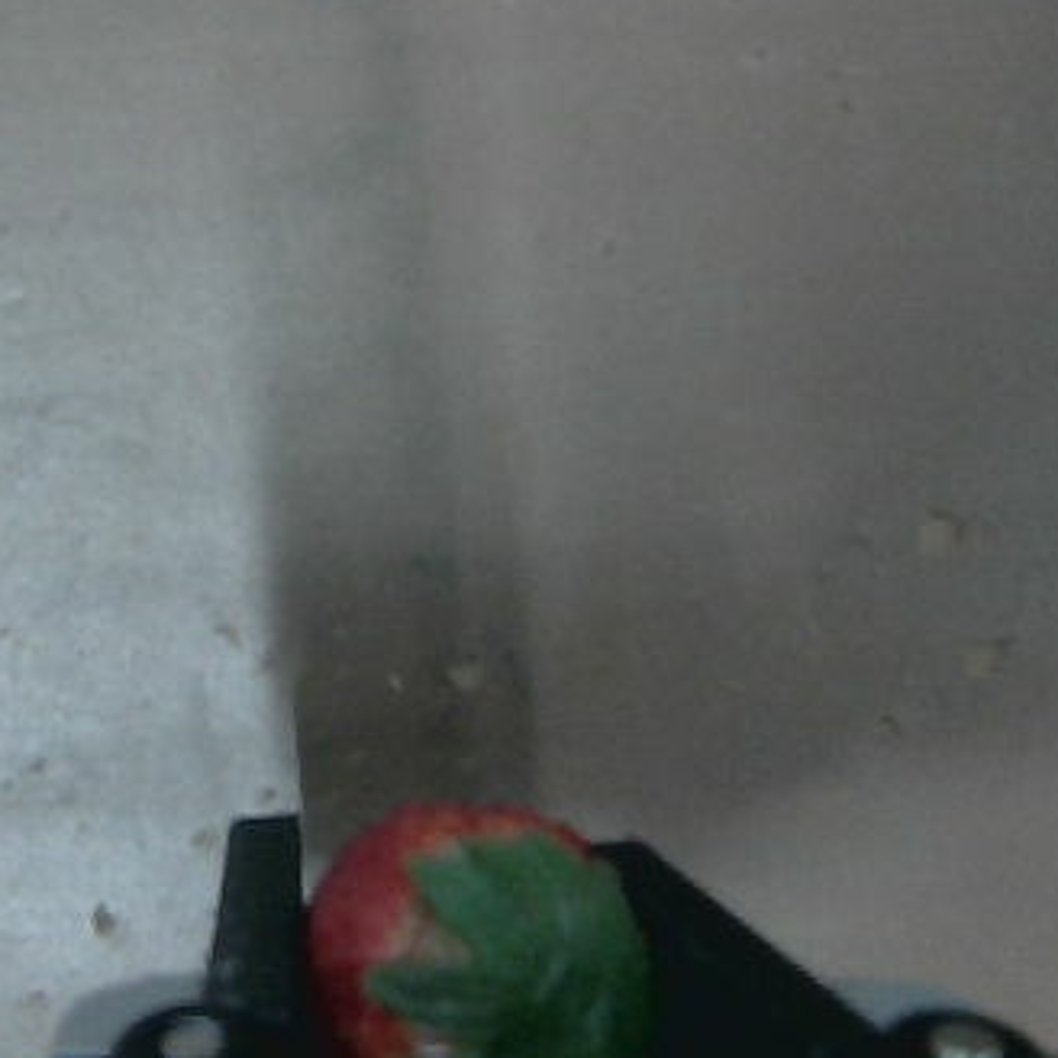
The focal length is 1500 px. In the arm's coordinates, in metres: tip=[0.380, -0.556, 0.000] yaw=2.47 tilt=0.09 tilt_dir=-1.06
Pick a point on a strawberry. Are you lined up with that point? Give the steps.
Strawberry: pixel (479, 953)
Going straight down, the gripper lands at: (450, 915)
Gap right in the image ≈ 0.003 m
Gap up in the image ≈ 0.012 m (measured in the arm's xy plane; from this camera angle, the point appears below the landing spot)
Image right, in the arm's axes = (cos(yaw), sin(yaw)) = (cos(2.47), sin(2.47)) = (-0.783, 0.622)
Image up, in the arm's axes = (-sin(yaw), cos(yaw)) = (-0.622, -0.783)
Move = gap right × image right + gap up × image up = 0.003 × (-0.783, 0.622) + 0.012 × (-0.622, -0.783) = (-0.010, -0.008) m
Target = tip + move = (0.380, -0.556) + (-0.010, -0.008) = (0.370, -0.564) m
Length of the move = √((-0.010)² + (-0.008)²) = 0.013 m
Lined up (within 0.02 m)? 0.013 < 0.02, so yes
